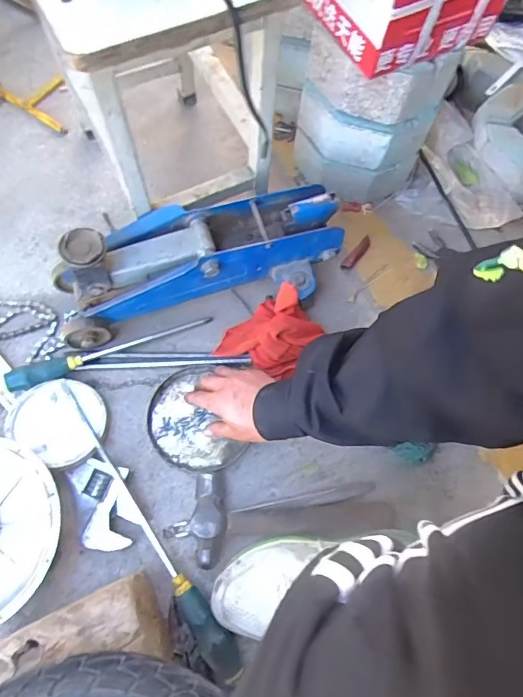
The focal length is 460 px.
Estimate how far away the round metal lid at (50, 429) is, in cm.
61.7
